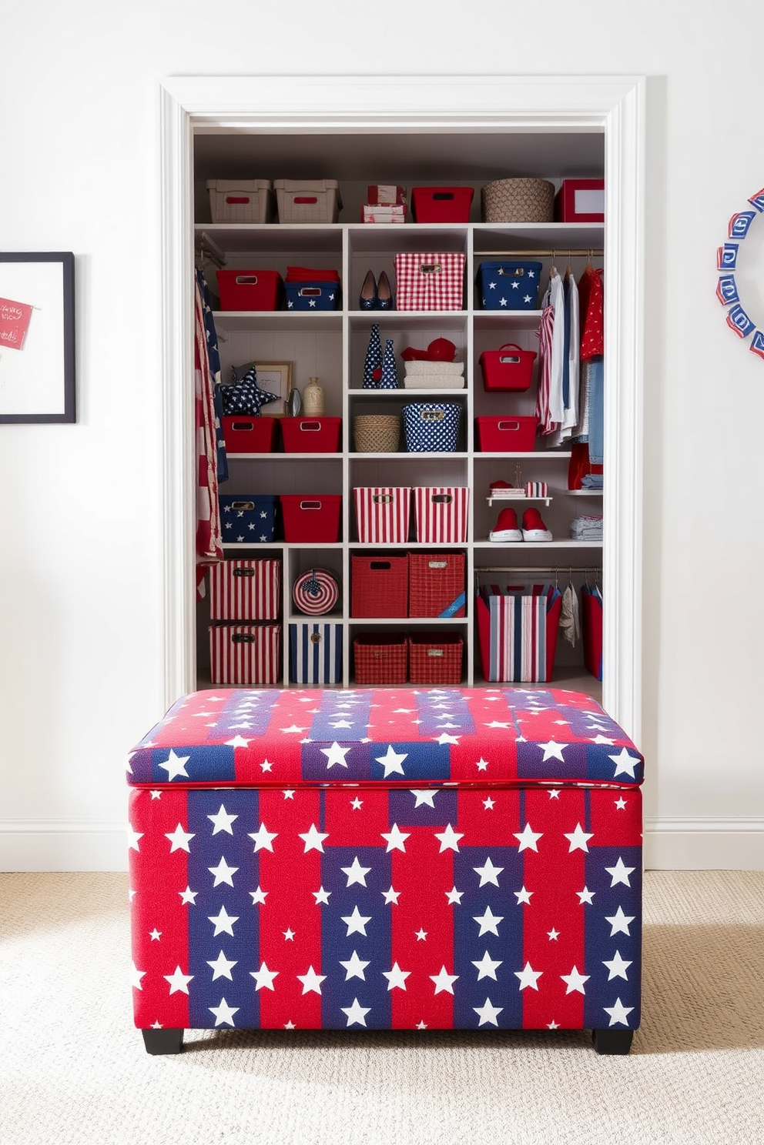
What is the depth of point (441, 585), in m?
4.059
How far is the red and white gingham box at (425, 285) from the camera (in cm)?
395.7
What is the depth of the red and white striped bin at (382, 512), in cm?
407.4
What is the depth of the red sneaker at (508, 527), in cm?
412.5
